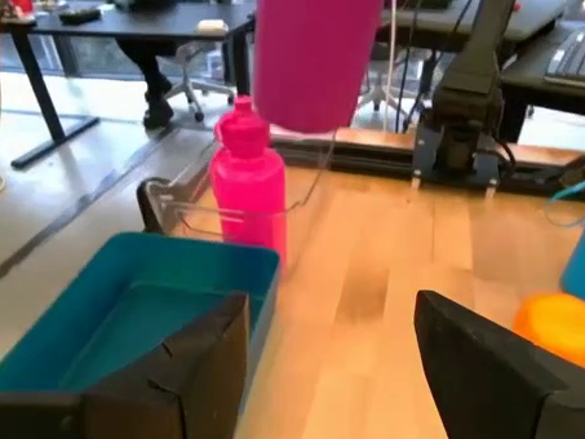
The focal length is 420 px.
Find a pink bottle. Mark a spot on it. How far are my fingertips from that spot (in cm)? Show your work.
Where the fingertips would meet: pixel (328, 309), depth ≈ 11.0 cm
Pink bottle: pixel (247, 181), depth ≈ 39.1 cm
Forward = object depth − fingertip depth = 39.1 − 11.0 = 28.1 cm
Right of the fingertips ≈ -4.9 cm
Down from the fingertips ≈ -7.1 cm
Straight-line distance = √(forward² + right² + down²) = √(28.1² + (-4.9)² + (-7.1)²) = 29.4 cm
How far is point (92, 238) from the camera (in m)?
1.940
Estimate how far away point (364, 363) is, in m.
0.384
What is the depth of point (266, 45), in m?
0.225
